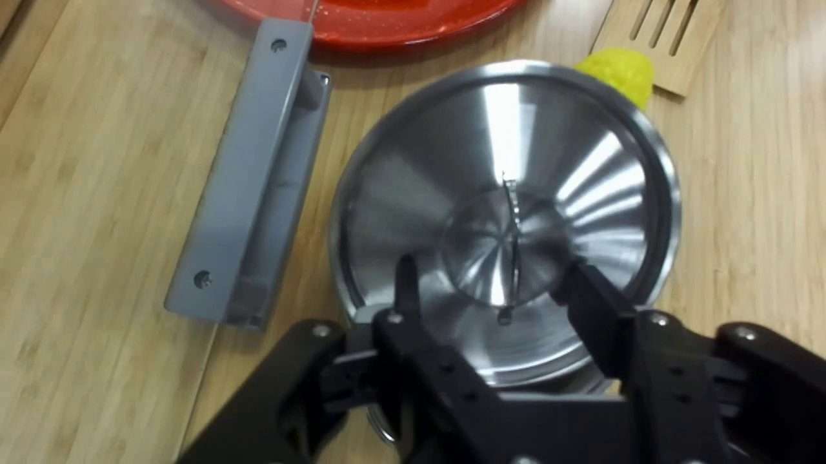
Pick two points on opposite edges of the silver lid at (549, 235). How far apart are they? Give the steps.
Physical span ≈ 11.4 cm
Edge pixels: (360, 144), (661, 289)
Span in the image = √((661 − 360)² + (289 − 144)²) = 334 px
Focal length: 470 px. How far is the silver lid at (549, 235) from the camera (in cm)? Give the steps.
Depth = focal length × physical span ÷ span in the image = 470 × 11.4 ÷ 334 = 16.0 cm
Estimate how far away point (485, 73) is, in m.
0.161
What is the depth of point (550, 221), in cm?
16.1
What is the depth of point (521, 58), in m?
0.269
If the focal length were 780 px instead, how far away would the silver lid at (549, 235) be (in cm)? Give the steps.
Depth = focal length × physical span ÷ span in the image = 780 × 11.4 ÷ 334 = 26.6 cm
